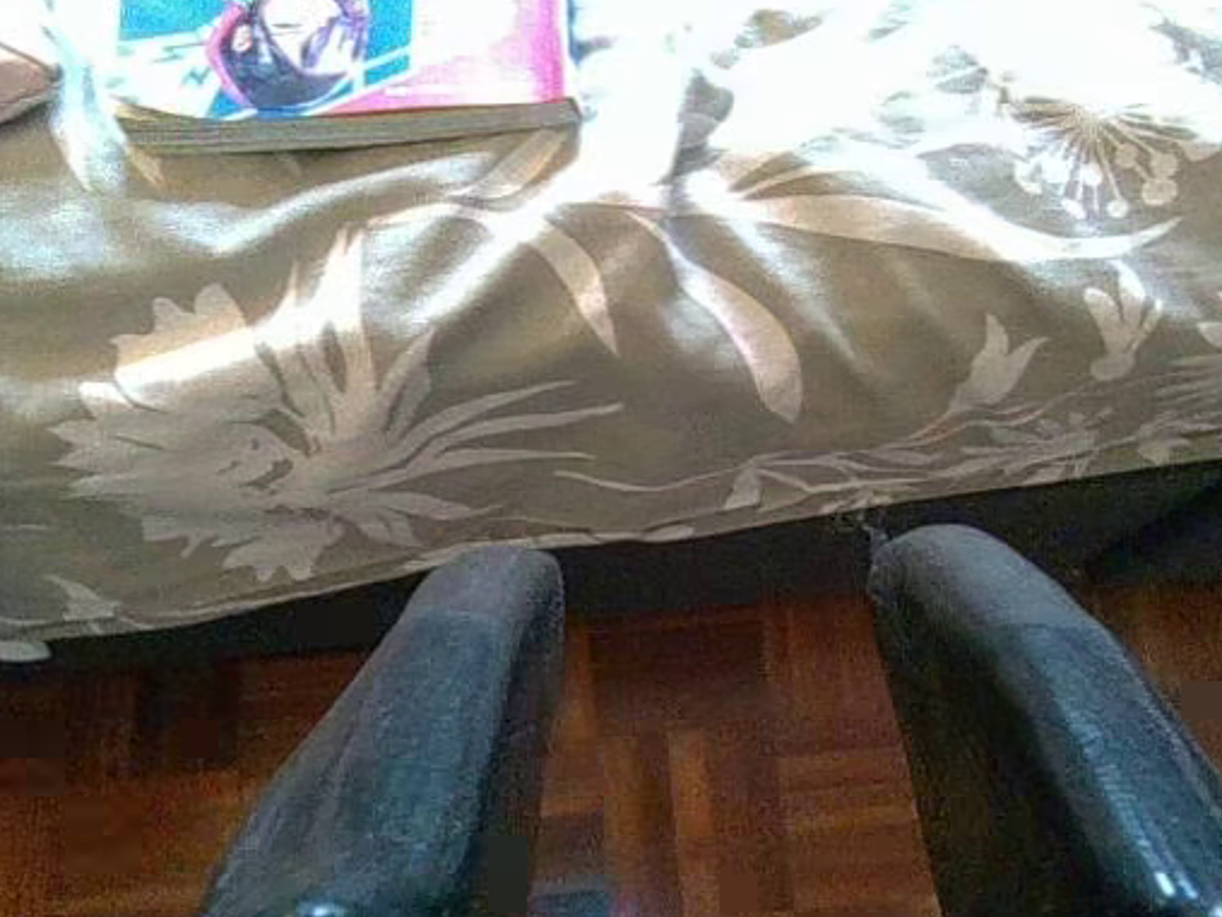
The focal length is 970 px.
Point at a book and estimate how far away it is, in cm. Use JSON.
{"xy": [251, 46], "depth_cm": 32.5}
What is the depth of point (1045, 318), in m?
0.382
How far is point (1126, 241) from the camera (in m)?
0.370
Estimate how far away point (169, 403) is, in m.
0.345
